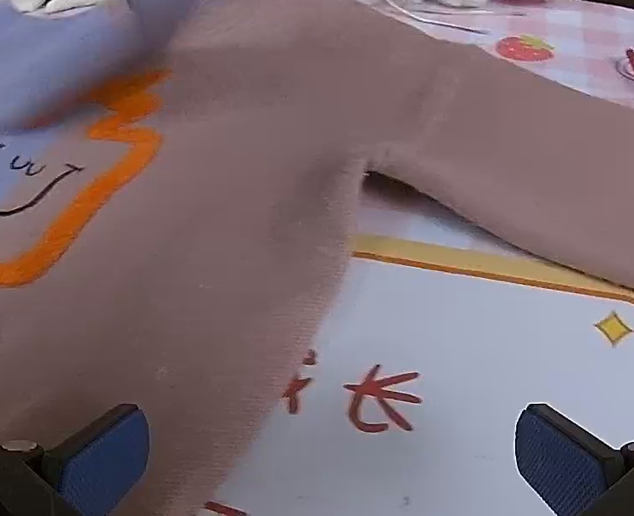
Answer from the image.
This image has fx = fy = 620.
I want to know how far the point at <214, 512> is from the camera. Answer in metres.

0.182

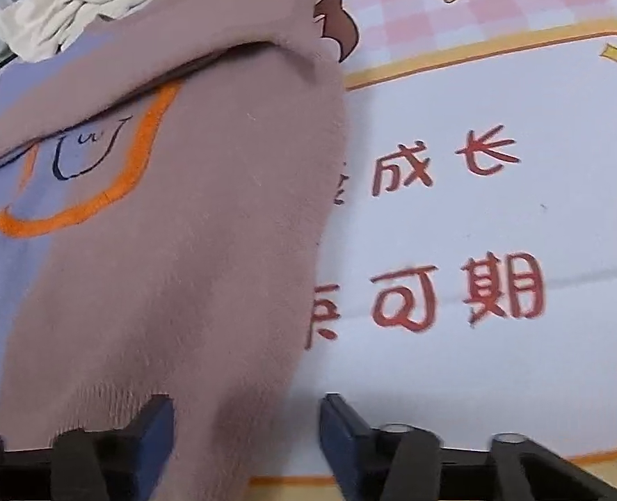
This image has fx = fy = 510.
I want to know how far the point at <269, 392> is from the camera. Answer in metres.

0.172

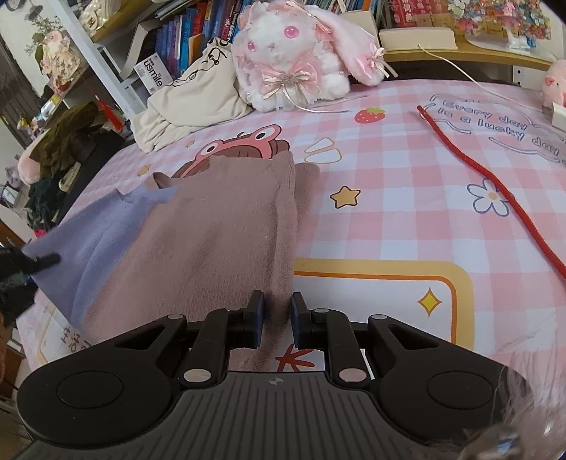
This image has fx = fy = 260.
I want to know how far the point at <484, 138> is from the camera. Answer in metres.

0.191

